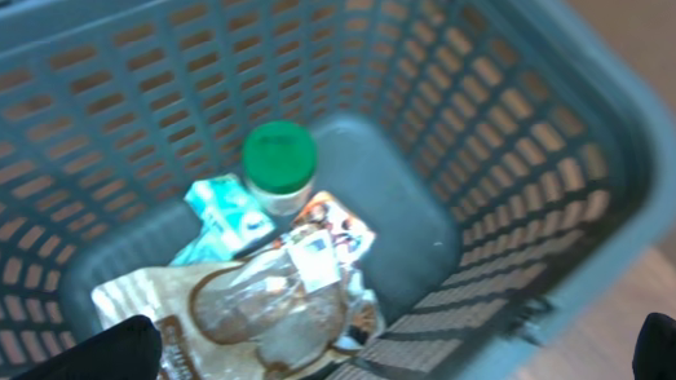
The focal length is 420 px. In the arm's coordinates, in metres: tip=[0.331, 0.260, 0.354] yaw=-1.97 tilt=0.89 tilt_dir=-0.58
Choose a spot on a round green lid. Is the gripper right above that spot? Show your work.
Round green lid: at (279, 145)
Going straight down, the gripper lands at: (306, 369)
Error right in the image ≈ -0.043 m
Error up in the image ≈ 0.188 m
Image right, in the arm's axes = (cos(yaw), sin(yaw)) = (cos(-1.97), sin(-1.97)) = (-0.389, -0.921)
Image up, in the arm's axes = (-sin(yaw), cos(yaw)) = (0.921, -0.389)
Move = error right × image right + error up × image up = -0.043 × (-0.389, -0.921) + 0.188 × (0.921, -0.389) = (0.190, -0.034) m
Target = tip + move = (0.331, 0.260) + (0.190, -0.034) = (0.521, 0.226) m
Distance to move = √(0.190² + (-0.034)²) = 0.193 m
Lined up (within 0.02 m)? 0.193 ≥ 0.02, so no
